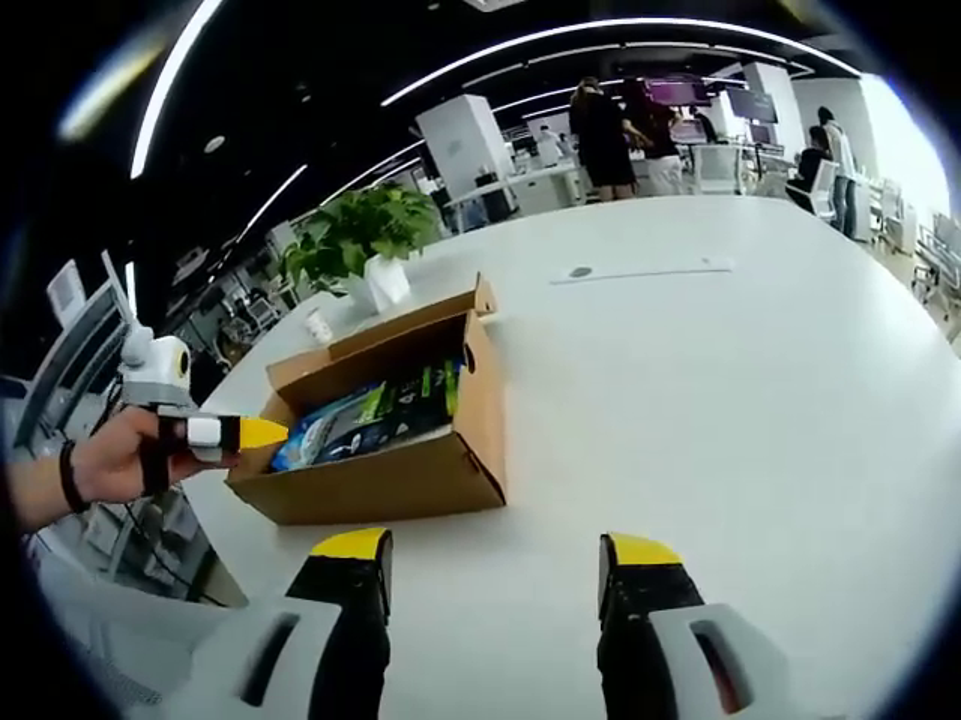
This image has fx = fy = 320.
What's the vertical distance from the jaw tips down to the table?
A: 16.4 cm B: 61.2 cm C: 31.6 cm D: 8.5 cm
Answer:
D
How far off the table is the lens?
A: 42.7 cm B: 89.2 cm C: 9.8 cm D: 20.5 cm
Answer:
D
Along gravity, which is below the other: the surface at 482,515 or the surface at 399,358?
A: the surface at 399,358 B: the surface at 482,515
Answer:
B
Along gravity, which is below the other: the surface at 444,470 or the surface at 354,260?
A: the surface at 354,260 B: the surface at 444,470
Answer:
B
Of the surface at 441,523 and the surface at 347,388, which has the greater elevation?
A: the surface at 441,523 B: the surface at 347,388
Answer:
B
